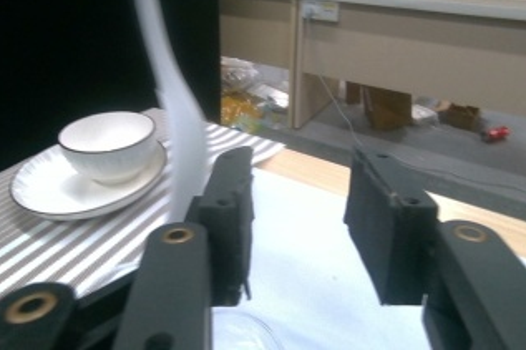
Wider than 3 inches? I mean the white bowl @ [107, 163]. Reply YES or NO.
YES
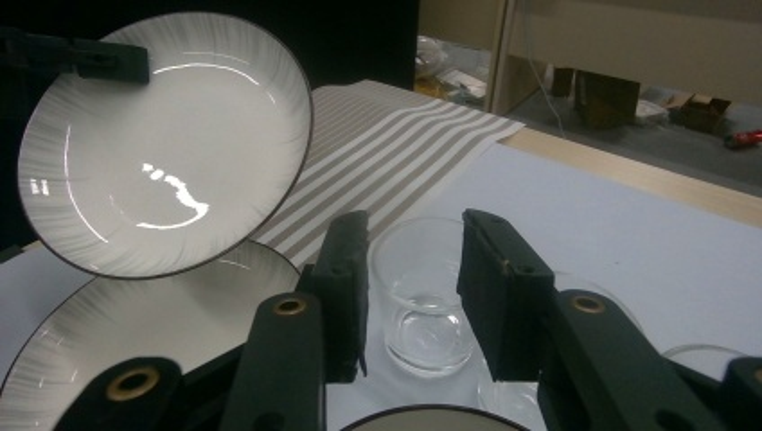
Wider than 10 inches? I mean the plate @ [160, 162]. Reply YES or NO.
NO
